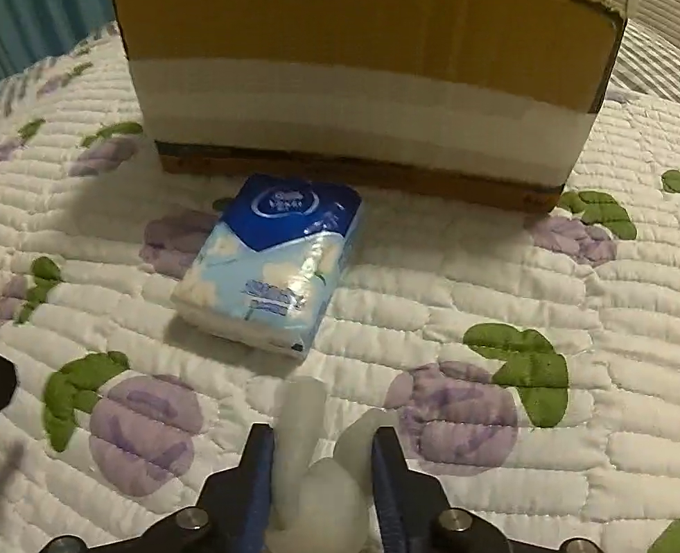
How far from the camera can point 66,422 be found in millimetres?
132

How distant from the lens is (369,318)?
0.520 ft

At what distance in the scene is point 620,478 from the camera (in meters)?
0.101

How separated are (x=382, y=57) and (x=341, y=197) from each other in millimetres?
59

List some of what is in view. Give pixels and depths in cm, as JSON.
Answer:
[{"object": "blue tissue pack", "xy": [271, 266], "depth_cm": 14.8}, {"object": "cardboard box", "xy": [365, 62], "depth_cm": 15.2}]

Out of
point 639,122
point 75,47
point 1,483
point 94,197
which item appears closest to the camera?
point 1,483

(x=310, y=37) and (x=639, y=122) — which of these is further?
(x=639, y=122)

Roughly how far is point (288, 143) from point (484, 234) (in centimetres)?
9.7

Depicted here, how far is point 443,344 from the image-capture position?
148 mm

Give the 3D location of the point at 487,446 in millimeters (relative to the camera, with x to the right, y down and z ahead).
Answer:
(47, 52, 120)

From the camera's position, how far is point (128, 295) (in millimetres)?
170

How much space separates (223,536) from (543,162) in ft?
0.605

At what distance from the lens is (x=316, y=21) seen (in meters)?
0.141

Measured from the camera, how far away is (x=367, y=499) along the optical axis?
107 mm

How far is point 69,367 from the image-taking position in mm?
147

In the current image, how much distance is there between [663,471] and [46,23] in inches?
92.87

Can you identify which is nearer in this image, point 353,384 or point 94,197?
point 353,384

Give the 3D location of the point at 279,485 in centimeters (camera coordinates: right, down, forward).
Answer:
(-1.6, 5.4, 10.1)
